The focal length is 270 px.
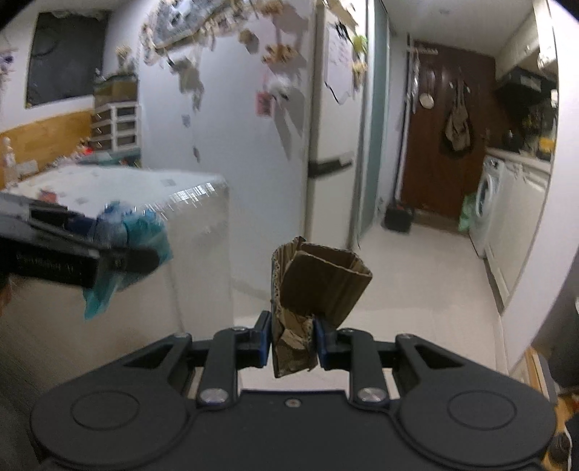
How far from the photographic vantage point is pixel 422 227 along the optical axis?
2409 millimetres

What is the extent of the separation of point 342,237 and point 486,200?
1317 millimetres

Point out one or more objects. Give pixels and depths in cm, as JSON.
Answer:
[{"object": "wrapper", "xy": [134, 232], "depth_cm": 16.0}]

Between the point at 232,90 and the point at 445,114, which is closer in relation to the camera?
the point at 232,90

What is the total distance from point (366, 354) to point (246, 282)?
1.337 meters

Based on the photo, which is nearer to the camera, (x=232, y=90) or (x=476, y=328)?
(x=232, y=90)

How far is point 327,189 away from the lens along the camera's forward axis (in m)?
1.176

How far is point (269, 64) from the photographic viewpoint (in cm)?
85.1

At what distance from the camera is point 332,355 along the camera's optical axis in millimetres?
93

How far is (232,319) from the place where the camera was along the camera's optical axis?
64.5 cm

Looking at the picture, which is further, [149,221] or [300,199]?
[300,199]

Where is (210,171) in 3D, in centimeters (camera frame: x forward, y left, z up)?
(120.2, 40.7, 38.1)

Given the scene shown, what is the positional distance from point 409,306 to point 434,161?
184.1 centimetres

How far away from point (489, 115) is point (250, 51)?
2.473 metres

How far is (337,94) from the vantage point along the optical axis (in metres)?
0.975

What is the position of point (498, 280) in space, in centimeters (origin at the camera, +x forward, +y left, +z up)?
(132.2, -126.1, -18.4)

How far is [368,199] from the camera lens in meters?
1.904

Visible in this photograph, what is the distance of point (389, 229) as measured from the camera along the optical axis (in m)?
2.276
